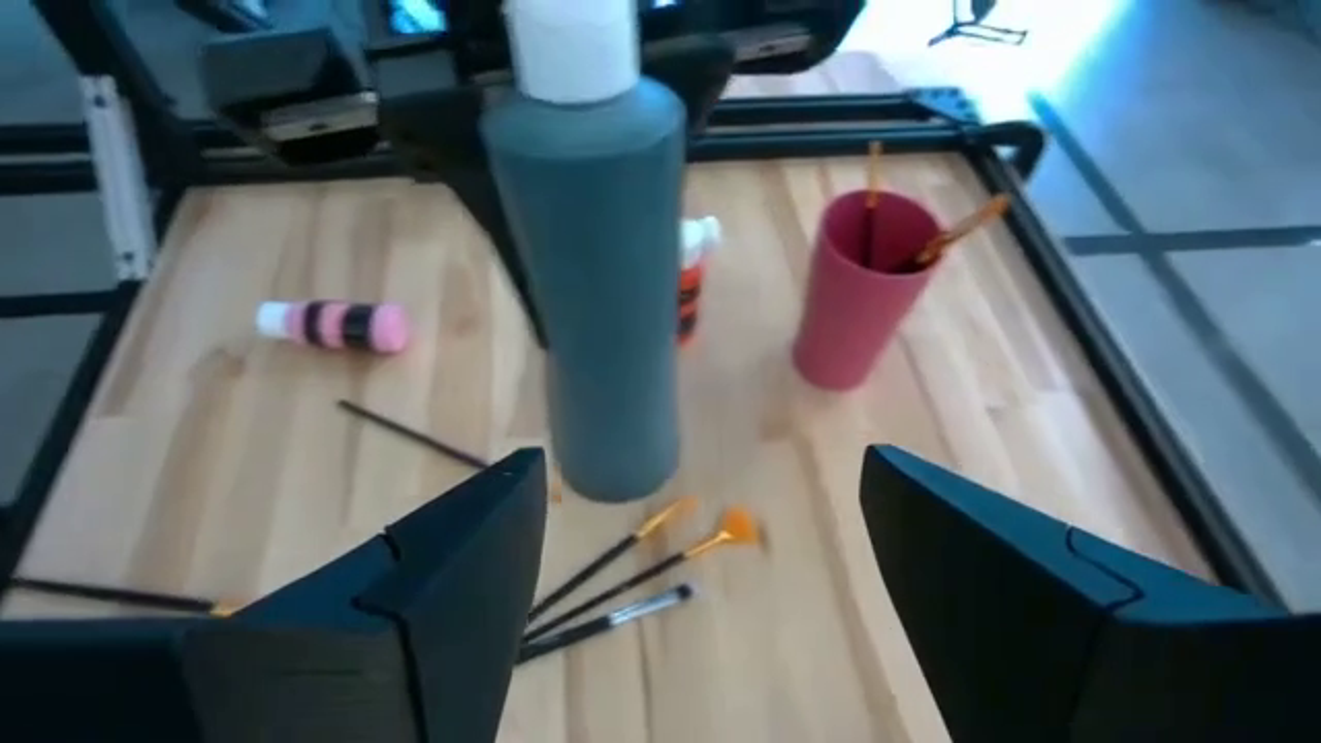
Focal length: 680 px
Which is closer to the camera if you compare the pink cup and the dark grey paint bottle?

the dark grey paint bottle

Report the longest visible dimension of the pink cup. Measure in cm. A rough figure will do.

Best guess, 14cm.

How far does the white cap at x=570, y=34 lie from the point of view of this shot in cm? A rough figure will do.

That's 14cm.

Quick check: width of the pink cup in cm? A rough figure will do.

Best guess: 6cm.

